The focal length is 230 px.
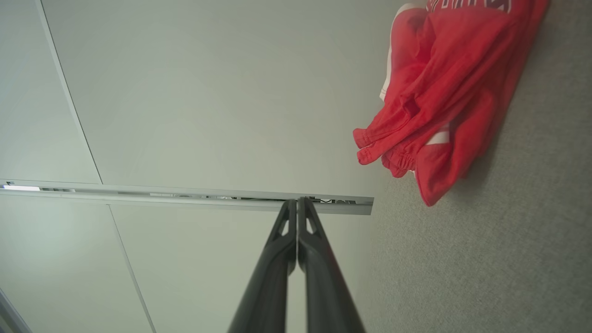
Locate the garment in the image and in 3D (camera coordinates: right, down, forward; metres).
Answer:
(444,97), at (0.130, -0.076, 0.196)

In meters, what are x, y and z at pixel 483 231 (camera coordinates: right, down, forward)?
(0.161, 0.040, 0.190)

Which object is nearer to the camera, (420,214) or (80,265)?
(420,214)

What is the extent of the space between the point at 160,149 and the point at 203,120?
0.146 meters

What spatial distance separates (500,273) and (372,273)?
27.7cm

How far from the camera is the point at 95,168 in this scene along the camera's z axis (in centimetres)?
61.4

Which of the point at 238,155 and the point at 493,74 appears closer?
the point at 493,74

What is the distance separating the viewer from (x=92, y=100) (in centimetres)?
53.6

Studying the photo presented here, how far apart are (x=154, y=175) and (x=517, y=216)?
0.715m

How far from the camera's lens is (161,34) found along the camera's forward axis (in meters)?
0.477

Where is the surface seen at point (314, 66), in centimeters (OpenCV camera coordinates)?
(4.3, -26.3, 50.1)

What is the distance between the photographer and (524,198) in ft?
0.529

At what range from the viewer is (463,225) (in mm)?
214

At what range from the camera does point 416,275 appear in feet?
0.901

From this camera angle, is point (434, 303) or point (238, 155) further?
point (238, 155)

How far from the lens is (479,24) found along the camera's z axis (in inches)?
6.50

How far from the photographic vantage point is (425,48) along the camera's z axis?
246mm

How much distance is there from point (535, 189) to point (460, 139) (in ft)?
0.226
